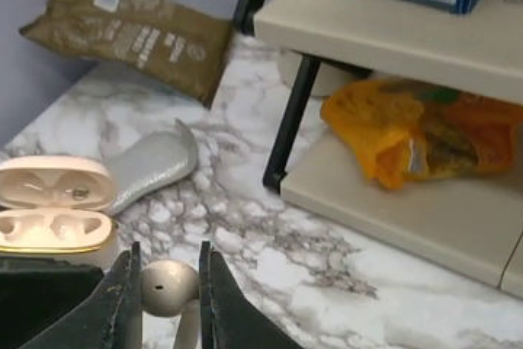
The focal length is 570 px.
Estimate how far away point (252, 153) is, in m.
0.69
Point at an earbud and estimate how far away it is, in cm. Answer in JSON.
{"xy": [169, 282], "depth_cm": 14.9}
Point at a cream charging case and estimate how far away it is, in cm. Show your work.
Pixel: (55, 197)
Edge pixels: (46, 257), (58, 156)
Size in pixels = sqrt((58 - 46)^2 + (257 - 156)^2) = 102 px
Physical size: about 3.9 cm
Depth = focal length * physical size / size in pixels = 570 * 3.9 / 102 = 21.8 cm
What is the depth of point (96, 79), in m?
0.88
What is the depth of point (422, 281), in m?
0.53
